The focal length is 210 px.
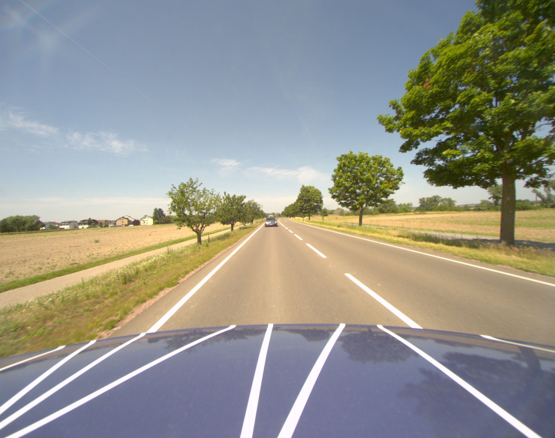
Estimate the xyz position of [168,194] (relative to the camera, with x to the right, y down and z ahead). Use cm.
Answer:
(-759, -172, 1443)

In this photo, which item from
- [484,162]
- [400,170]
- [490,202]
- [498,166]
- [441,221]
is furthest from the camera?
[441,221]

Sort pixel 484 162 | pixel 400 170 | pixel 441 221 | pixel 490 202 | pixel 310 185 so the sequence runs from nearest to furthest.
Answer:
pixel 484 162
pixel 490 202
pixel 400 170
pixel 441 221
pixel 310 185

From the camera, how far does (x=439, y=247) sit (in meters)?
9.87

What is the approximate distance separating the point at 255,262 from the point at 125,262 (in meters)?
12.0

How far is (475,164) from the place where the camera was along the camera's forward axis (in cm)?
828

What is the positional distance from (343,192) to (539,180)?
14752 millimetres

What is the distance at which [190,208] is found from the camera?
54.9ft

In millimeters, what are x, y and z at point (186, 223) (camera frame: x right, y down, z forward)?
(-7726, 400, 17731)

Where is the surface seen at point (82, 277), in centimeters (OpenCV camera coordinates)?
(-1032, 310, 1092)

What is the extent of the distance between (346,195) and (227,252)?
658 inches

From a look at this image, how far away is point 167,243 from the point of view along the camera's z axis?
23935mm

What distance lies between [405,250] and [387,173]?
55.3 ft

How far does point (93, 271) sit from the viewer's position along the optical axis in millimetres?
12172

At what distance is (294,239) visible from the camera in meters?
14.8

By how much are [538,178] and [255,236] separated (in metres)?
15.5

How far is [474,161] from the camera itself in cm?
752

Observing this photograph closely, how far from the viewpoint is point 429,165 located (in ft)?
33.9

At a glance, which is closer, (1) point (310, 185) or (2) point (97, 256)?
(2) point (97, 256)

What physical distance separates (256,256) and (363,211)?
1879 centimetres

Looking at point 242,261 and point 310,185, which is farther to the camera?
point 310,185

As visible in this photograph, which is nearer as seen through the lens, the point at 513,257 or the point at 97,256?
the point at 513,257

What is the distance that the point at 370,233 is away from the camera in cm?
1737
